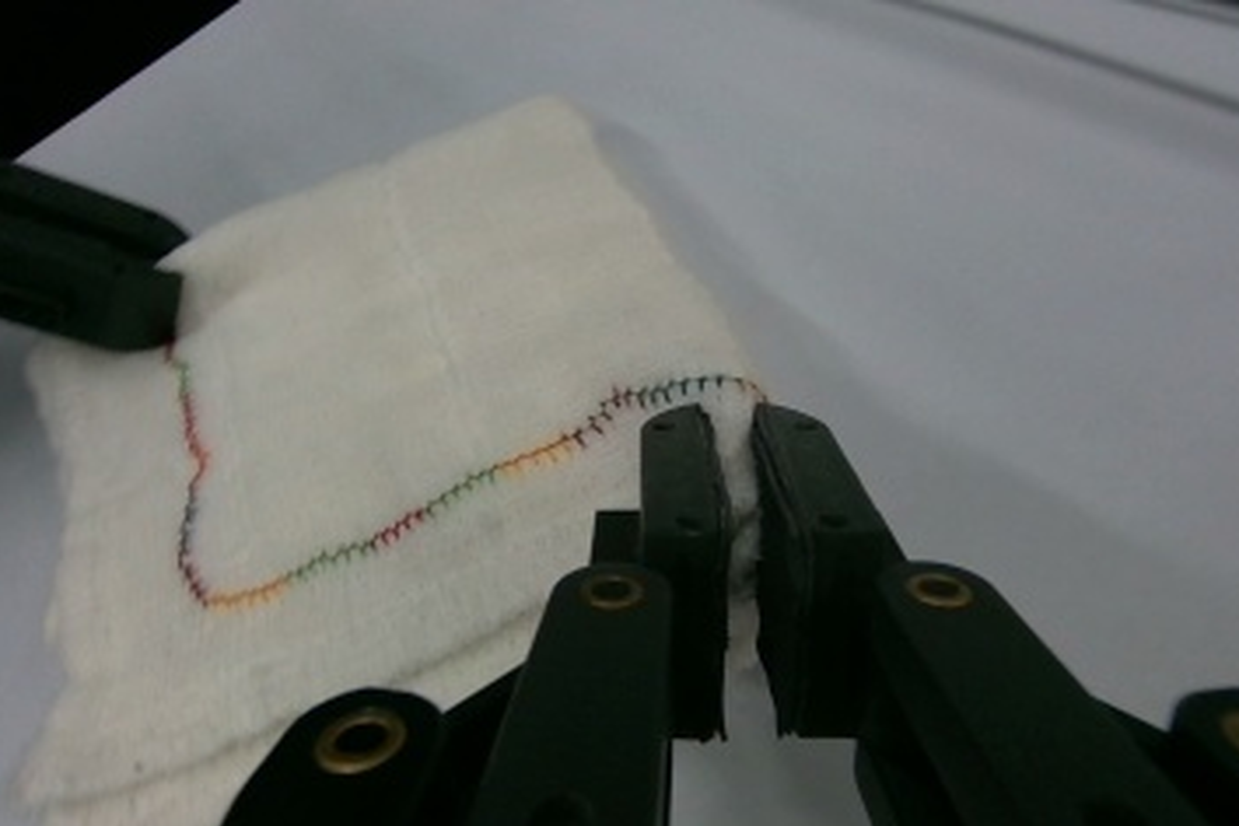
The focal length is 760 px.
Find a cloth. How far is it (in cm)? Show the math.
Location: (344, 470)
Opposite edges: (51, 618), (684, 274)
Span in the image = sqrt((684 - 51)^2 + (618 - 274)^2) = 720 px
Physical span: about 14.3 cm
Depth = focal length * physical span / span in the image = 760 * 14.3 / 720 = 15.1 cm
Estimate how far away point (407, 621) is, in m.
0.12
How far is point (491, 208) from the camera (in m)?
0.17
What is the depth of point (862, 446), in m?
0.13
